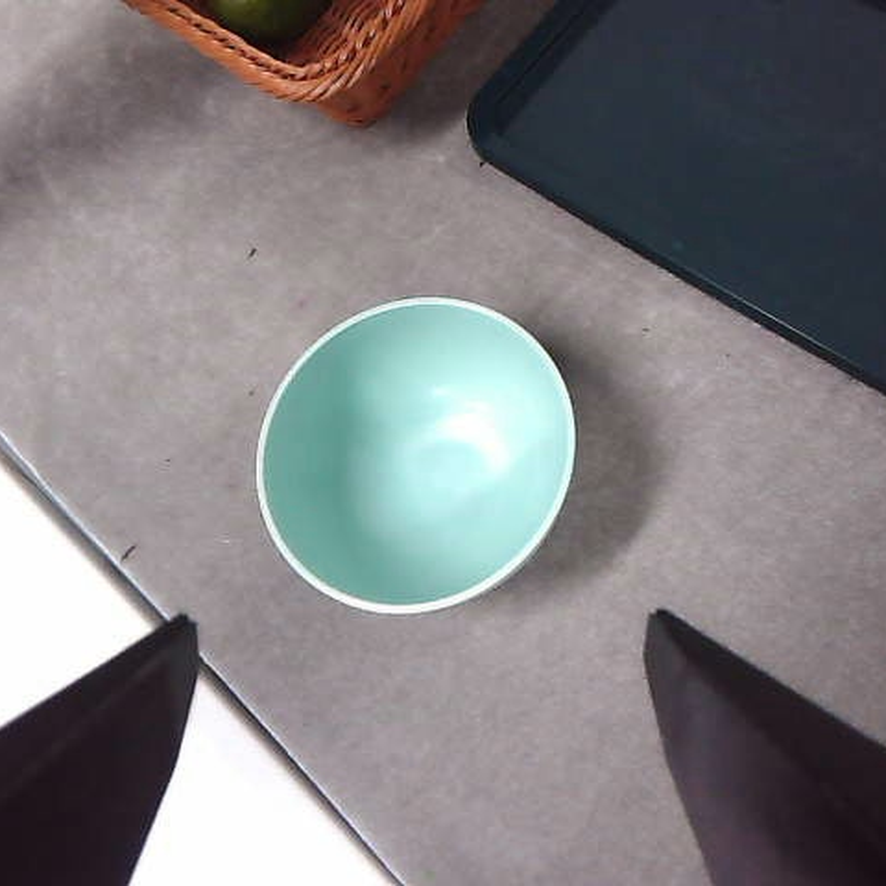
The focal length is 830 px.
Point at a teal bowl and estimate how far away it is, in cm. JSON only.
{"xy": [414, 453], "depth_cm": 35.1}
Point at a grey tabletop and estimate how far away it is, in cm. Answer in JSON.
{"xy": [95, 277], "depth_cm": 43.9}
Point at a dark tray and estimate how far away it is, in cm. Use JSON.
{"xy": [776, 165], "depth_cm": 35.6}
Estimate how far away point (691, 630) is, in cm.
11.4
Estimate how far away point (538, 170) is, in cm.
38.5
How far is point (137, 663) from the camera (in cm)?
10.4
